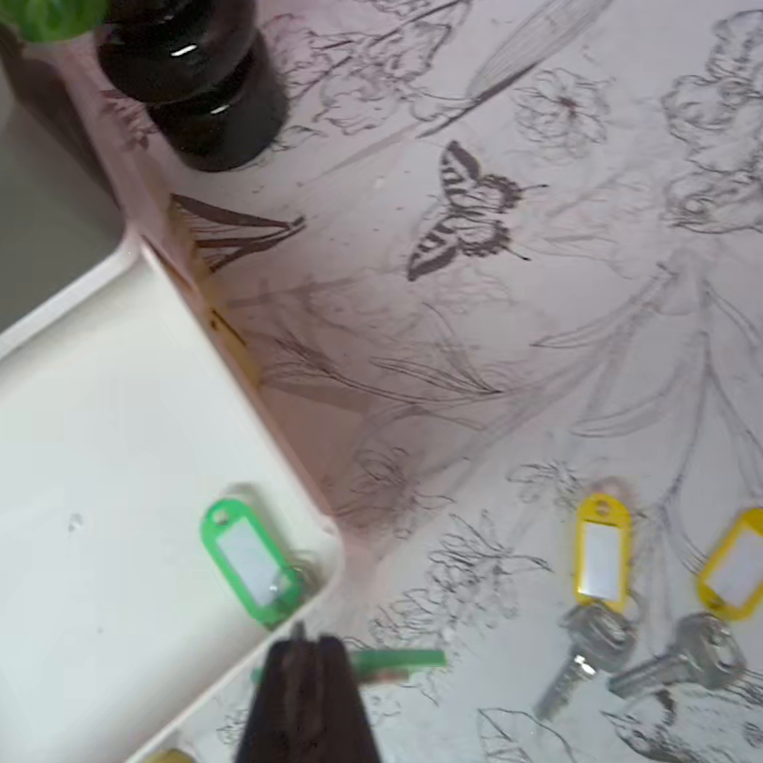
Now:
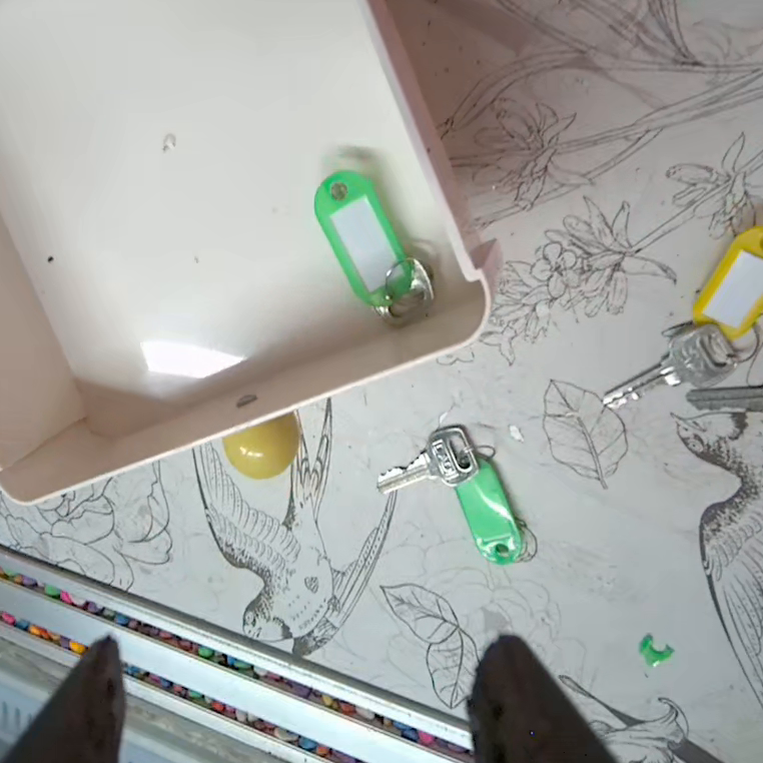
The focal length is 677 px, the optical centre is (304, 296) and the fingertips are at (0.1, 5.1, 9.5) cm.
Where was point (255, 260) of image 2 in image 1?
[156, 618]
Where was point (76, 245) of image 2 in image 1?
out of view
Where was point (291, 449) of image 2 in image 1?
out of view
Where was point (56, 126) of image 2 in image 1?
out of view
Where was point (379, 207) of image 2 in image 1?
[261, 527]
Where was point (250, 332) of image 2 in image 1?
[149, 688]
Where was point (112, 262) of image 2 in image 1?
[16, 659]
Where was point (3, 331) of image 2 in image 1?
out of view
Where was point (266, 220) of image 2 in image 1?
[164, 572]
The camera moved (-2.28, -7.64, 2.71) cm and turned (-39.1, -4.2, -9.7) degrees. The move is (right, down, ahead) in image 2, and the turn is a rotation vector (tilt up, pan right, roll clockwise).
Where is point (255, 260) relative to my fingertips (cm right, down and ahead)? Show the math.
Same point in image 1: (156, 618)
Lens distortion: small, but non-square pixels can throw off triangulation
Depth ≈ 26.4 cm
Right of the camera = (x - centre x) · depth / focal length = (255 - 304) · 26.4 / 677 = -1.9 cm
Down from the camera = (y - centre y) · depth / focal length = (260 - 296) · 26.4 / 677 = -1.4 cm
From the fingertips = (right, down, depth) - fingertips = (-1.9, -1.4, 26.4) - (0.1, 5.1, 9.5) = (-2.0, -6.5, 16.9) cm
Between the fingers? no
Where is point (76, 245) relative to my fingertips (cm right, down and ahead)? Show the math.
Same point in image 1: out of view, so can't triangulate
Depth ≈ 28.7 cm
Right of the camera ≈ -9.7 cm
Down from the camera ≈ -2.0 cm
From the fingertips = (right, down, depth) - fingertips = (-9.7, -2.0, 28.7) - (0.1, 5.1, 9.5) = (-9.8, -7.1, 19.2) cm
Between the fingers? no
